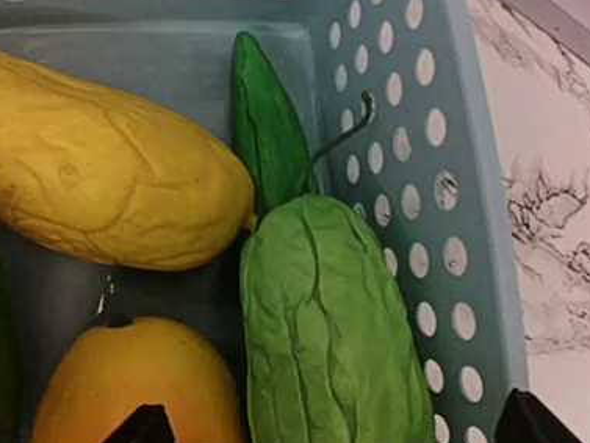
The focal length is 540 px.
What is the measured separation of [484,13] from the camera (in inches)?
8.51

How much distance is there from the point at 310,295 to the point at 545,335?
13.5 centimetres

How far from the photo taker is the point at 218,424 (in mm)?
123

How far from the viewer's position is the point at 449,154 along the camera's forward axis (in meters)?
0.116

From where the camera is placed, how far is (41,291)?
0.155 m

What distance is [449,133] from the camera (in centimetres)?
11.5

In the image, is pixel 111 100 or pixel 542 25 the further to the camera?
pixel 542 25

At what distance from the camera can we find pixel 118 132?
0.391 ft

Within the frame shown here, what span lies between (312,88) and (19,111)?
102 mm

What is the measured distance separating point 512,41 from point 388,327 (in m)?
0.162

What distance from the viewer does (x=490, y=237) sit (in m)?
0.106

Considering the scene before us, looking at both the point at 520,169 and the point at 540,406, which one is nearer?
the point at 540,406

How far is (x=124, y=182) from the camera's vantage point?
0.118 meters

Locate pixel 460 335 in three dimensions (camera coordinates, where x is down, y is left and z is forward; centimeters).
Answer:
(2.7, -3.8, 11.8)

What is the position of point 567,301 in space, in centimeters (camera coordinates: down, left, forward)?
(3.7, -11.6, 21.0)

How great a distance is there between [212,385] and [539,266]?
0.478 feet

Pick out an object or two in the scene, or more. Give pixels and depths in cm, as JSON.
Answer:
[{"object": "blue-grey basket", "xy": [462, 180], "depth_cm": 11.2}]

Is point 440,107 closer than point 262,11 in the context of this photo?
Yes
